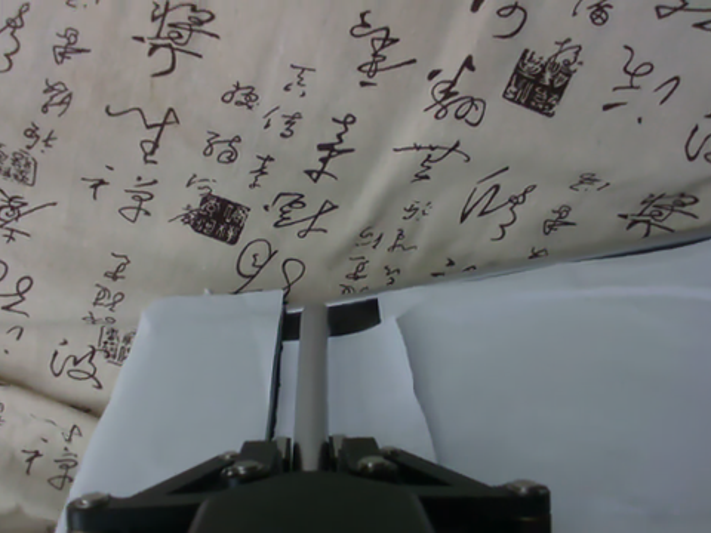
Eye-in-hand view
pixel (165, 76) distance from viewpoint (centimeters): 37
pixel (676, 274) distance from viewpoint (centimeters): 35
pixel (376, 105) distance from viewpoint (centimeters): 38
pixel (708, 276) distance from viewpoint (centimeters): 35
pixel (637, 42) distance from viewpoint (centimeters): 37
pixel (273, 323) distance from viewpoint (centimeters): 37
